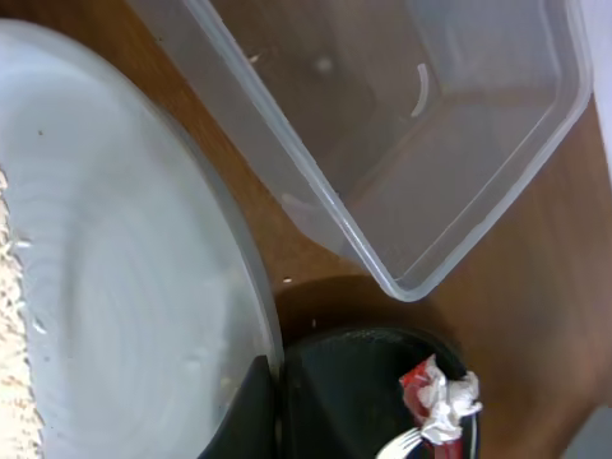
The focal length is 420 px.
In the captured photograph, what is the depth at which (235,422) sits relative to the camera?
0.208ft

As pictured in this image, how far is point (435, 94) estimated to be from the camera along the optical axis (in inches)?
12.73

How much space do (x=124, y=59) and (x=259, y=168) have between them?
0.316 feet

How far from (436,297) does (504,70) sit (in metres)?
0.189

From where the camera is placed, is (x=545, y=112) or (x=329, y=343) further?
(x=329, y=343)

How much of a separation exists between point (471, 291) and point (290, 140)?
0.295 metres

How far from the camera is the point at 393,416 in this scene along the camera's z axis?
0.359 meters

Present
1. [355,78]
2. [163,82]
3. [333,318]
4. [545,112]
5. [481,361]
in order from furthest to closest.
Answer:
[481,361], [333,318], [355,78], [545,112], [163,82]

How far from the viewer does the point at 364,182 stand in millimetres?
302

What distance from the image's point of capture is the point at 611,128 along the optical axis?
0.461 meters

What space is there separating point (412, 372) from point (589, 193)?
0.305m

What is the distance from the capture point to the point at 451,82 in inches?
12.40

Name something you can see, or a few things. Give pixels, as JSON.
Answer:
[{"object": "white plate", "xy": [129, 293]}]

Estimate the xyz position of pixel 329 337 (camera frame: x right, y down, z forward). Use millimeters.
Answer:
(17, 78, 302)

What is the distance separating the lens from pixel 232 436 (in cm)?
5.9

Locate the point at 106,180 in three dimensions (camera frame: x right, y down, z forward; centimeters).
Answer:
(-5.4, -1.3, 11.0)

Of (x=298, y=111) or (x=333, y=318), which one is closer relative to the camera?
(x=298, y=111)

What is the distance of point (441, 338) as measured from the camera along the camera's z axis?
0.375 metres
